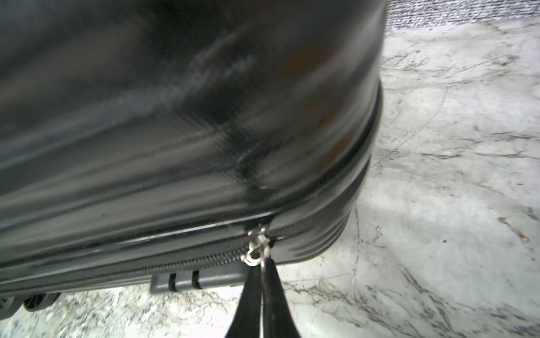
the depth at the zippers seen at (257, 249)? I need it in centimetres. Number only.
9.2

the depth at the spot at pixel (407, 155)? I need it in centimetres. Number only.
19.6

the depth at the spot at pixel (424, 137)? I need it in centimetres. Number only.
20.0

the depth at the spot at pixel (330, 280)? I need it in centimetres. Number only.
16.2

